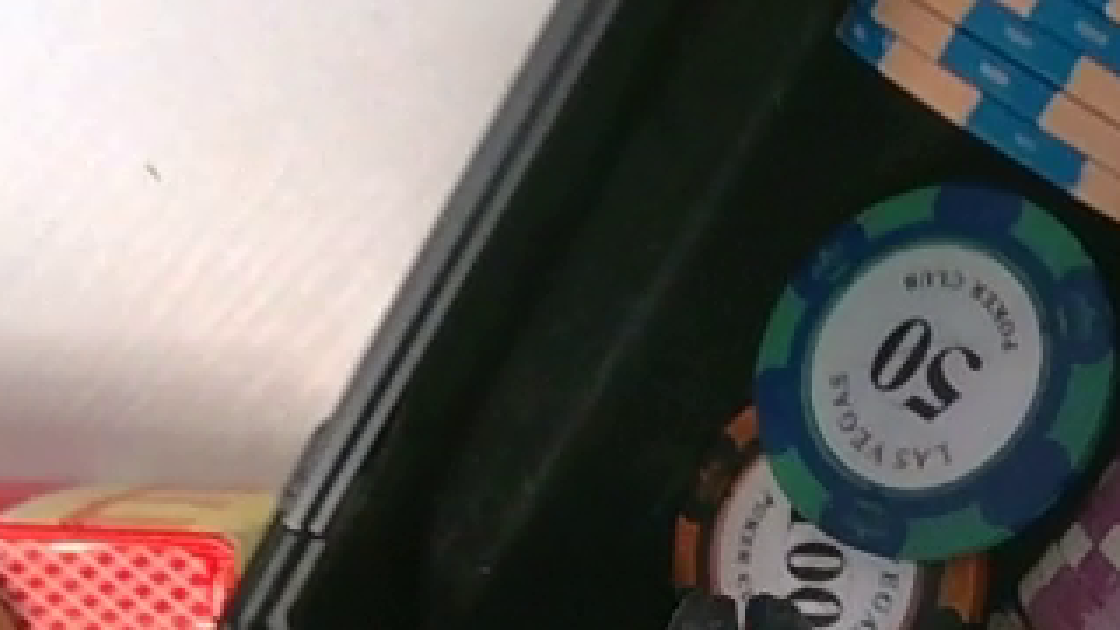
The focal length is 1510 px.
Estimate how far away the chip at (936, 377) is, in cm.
15.9
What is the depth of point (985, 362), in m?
0.153
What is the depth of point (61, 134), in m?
0.199
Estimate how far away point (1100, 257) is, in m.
0.151
